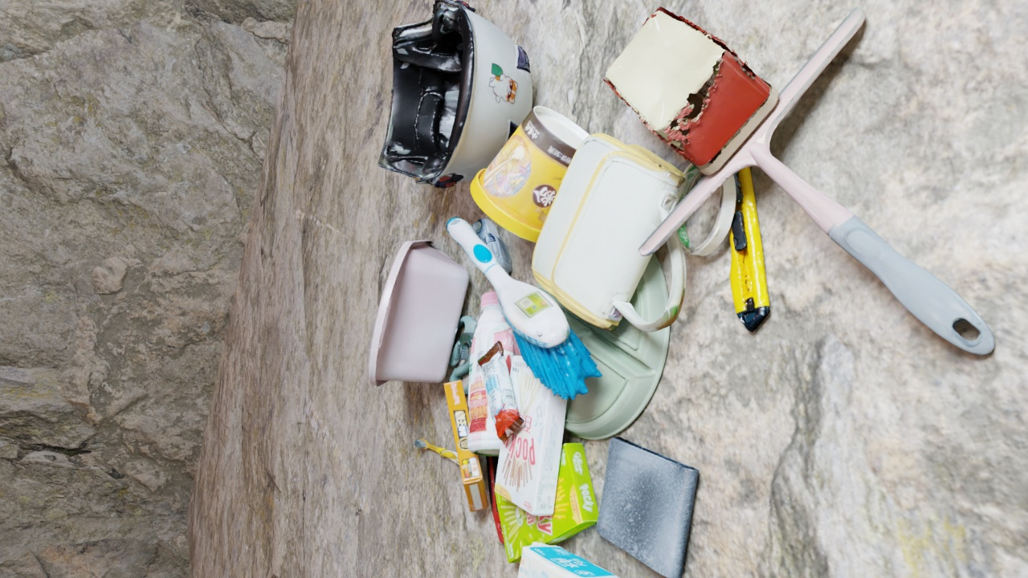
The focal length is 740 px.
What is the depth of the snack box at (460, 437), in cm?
93.8
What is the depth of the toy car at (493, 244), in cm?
96.7
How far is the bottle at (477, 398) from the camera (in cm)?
89.5
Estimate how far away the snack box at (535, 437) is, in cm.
79.4
